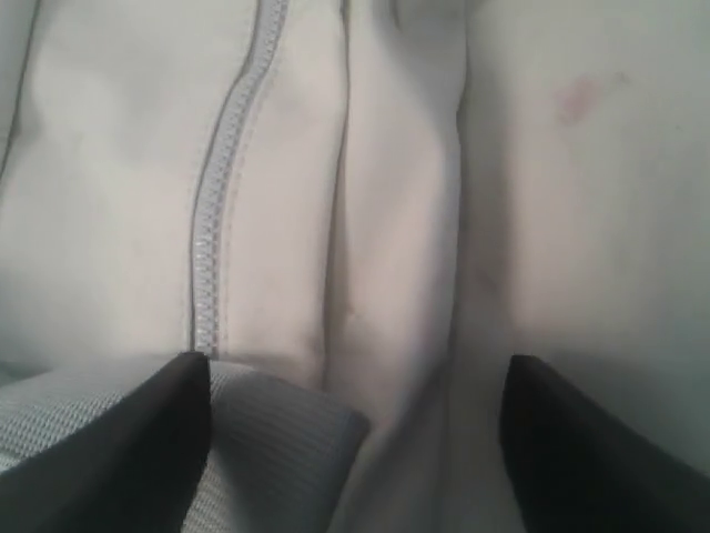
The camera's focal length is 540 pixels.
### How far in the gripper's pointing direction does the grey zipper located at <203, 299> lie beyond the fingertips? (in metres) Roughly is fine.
approximately 0.02 metres

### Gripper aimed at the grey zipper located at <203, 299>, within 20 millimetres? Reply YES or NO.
NO

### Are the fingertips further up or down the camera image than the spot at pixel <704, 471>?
up

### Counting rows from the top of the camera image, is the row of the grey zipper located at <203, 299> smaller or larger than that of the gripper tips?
smaller

